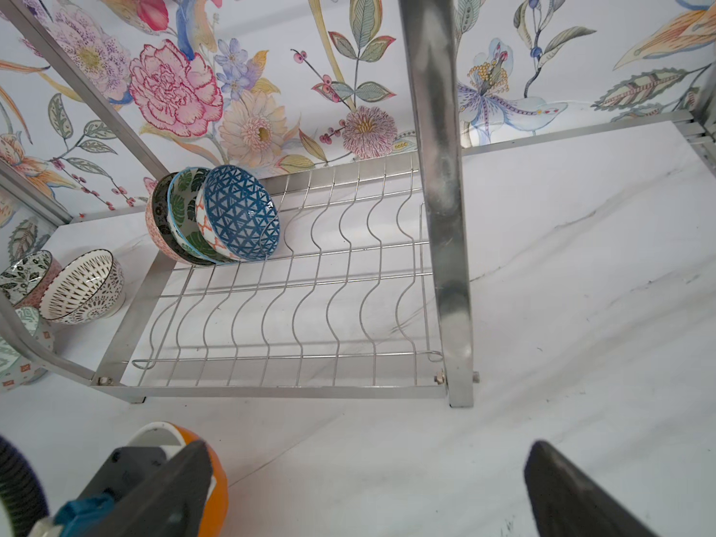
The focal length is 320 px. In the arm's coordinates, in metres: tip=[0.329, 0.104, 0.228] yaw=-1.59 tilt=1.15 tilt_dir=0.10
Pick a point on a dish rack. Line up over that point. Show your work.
Dish rack: at (439, 251)
Spot straight below the gripper: (431, 511)
Offset right in the picture: about 0.034 m
Offset up in the picture: about 0.099 m
Picture right, in the arm's axes = (cos(yaw), sin(yaw)) = (cos(-1.59), sin(-1.59)) = (-0.019, -1.000)
Picture up, in the arm's axes = (-sin(yaw), cos(yaw)) = (1.000, -0.019)
Move = offset right * picture right + offset up * picture up = 0.034 * (-0.019, -1.000) + 0.099 * (1.000, -0.019) = (0.098, -0.036) m
Target = tip + move = (0.329, 0.104) + (0.098, -0.036) = (0.427, 0.068) m
Length of the move = sqrt(0.098^2 + (-0.036)^2) = 0.104 m
Lined up before moving (within 0.02 m)? 0.104 >= 0.02, so no
